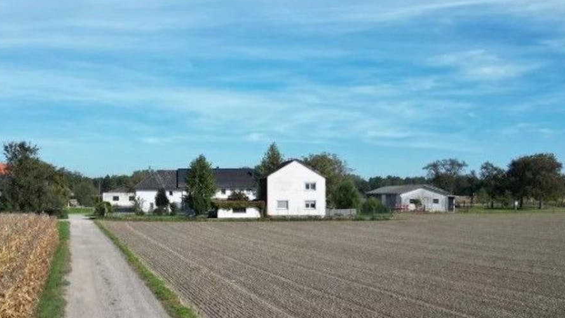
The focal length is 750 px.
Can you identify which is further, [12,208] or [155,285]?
[12,208]

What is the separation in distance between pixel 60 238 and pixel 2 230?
28.9 m

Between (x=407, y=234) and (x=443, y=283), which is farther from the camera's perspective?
(x=407, y=234)

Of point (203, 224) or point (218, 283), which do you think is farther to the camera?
point (203, 224)

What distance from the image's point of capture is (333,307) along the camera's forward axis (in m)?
17.8

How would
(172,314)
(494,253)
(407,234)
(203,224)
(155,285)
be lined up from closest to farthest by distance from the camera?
(172,314) < (155,285) < (494,253) < (407,234) < (203,224)

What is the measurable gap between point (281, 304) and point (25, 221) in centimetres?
1111

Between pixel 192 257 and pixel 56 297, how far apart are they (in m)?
14.1

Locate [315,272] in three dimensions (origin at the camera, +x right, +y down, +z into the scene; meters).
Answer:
(1.15, 4.00, 26.64)

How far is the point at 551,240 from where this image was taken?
151 ft

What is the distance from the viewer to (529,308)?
17.8 metres

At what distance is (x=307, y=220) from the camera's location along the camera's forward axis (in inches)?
3033

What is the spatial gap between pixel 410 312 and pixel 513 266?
13.1 metres

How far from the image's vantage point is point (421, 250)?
123 feet

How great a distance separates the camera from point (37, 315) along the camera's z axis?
15.8 meters

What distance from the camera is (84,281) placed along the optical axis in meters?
23.2

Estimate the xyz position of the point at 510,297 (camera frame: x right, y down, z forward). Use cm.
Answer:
(582, 356, 1971)

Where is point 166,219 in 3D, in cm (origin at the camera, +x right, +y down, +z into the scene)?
(-1187, 623, 7649)

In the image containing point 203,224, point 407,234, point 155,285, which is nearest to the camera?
point 155,285

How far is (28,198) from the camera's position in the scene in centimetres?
5606

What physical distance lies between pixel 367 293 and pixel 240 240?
2590cm

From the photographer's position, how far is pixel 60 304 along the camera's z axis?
58.0ft

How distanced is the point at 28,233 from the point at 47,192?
3943 cm
